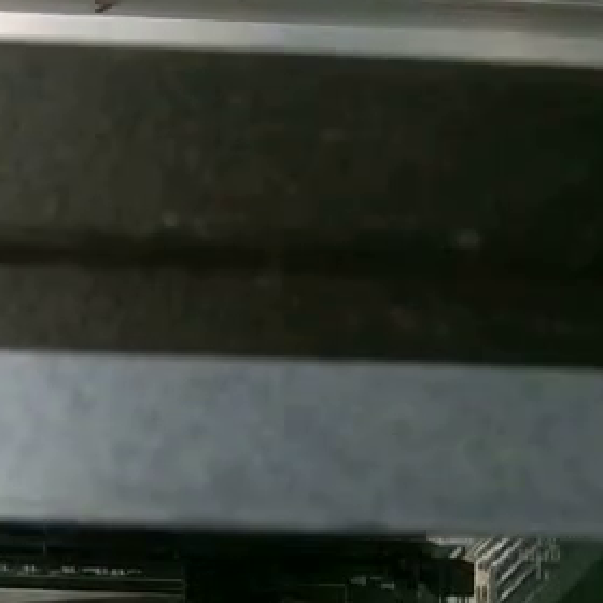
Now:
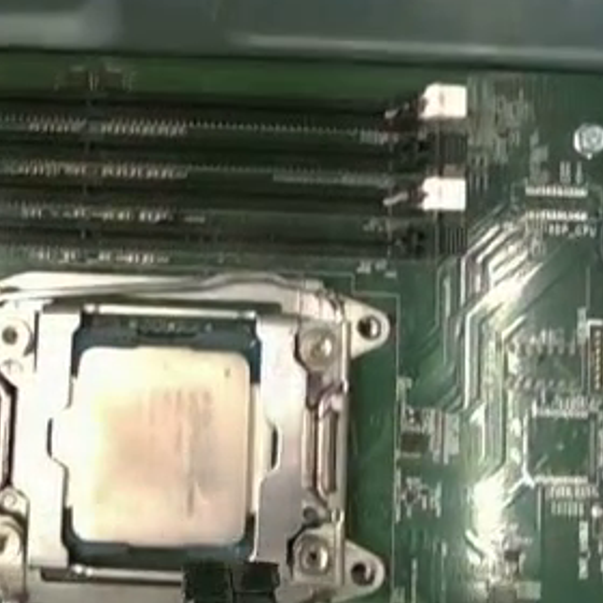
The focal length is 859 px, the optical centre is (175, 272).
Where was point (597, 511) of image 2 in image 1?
out of view
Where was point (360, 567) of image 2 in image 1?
out of view
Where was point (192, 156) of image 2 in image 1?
hidden
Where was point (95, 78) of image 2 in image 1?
hidden
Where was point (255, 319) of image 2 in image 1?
out of view
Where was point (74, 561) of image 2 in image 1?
out of view
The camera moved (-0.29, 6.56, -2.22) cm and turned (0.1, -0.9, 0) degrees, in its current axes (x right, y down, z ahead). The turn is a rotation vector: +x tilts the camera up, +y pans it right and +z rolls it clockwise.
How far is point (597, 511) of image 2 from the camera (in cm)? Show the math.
Same point in image 1: out of view, so can't triangulate
Estimated depth ≈ 19.5 cm
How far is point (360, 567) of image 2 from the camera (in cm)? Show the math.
Same point in image 1: out of view, so can't triangulate
Estimated depth ≈ 19.6 cm
